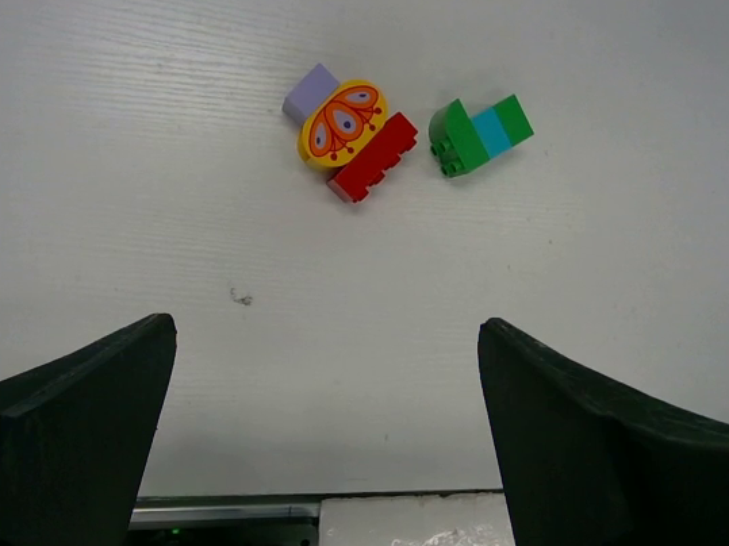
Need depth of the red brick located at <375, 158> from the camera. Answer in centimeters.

34.1 cm

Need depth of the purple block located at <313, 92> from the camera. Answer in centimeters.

32.9 cm

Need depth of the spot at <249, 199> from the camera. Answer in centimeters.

35.3 cm

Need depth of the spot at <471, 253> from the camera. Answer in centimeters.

39.4 cm

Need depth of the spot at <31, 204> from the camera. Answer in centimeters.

32.2 cm

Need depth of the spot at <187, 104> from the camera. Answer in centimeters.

34.0 cm

